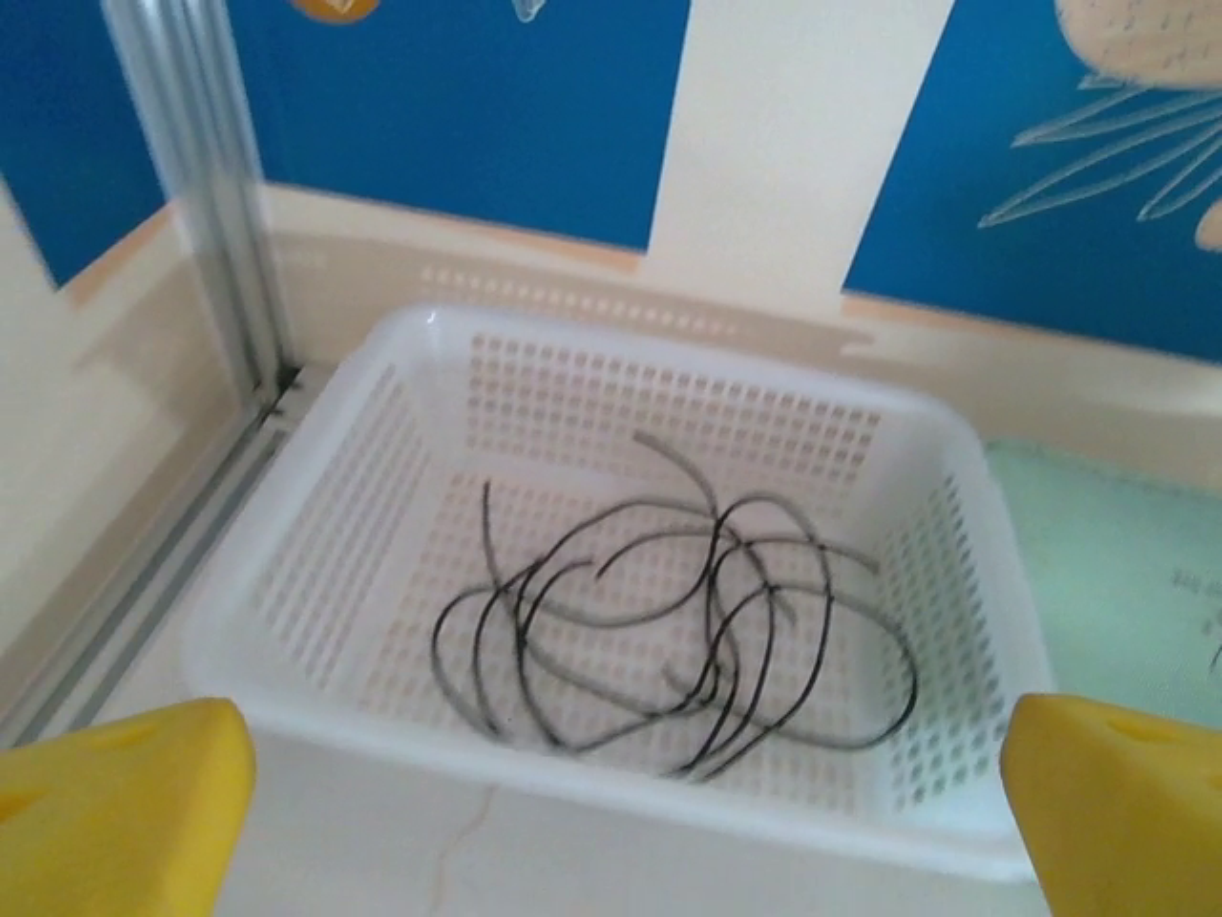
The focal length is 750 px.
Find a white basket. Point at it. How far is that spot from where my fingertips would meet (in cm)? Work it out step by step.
Where the fingertips would meet: at (624, 737), depth ≈ 9.4 cm
White basket: at (319, 597), depth ≈ 36.0 cm
Forward = object depth − fingertip depth = 36.0 − 9.4 = 26.6 cm
Right of the fingertips ≈ -14.2 cm
Down from the fingertips ≈ 3.2 cm
Straight-line distance = √(forward² + right² + down²) = √(26.6² + (-14.2)² + 3.2²) = 30.3 cm
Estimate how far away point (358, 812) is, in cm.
34.4
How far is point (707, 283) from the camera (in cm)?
48.0
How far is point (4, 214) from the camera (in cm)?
33.9
